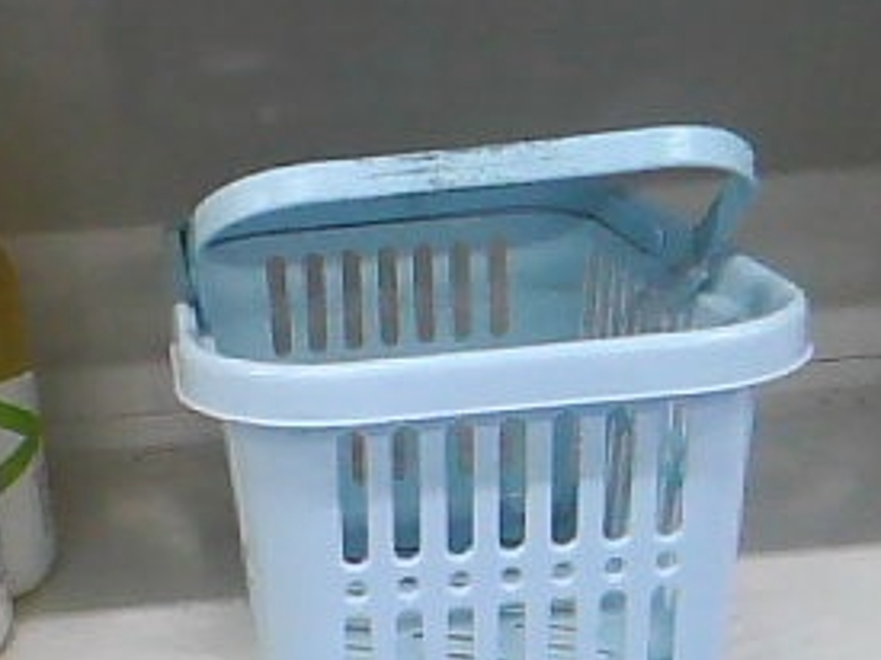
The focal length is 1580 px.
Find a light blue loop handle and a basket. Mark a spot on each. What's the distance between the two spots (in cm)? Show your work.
Light blue loop handle: pixel (357, 187), depth ≈ 46.3 cm
Basket: pixel (478, 366), depth ≈ 45.9 cm
Gap across the image ≈ 6.4 cm
Depth gap = 46.3 - 45.9 = 0.4 cm
Straight-line distance = √(gap across the image² + depth gap²) = √(6.4² + 0.4²) = 6.4 cm
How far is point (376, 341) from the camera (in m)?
0.721
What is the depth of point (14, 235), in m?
0.833
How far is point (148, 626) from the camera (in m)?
0.666
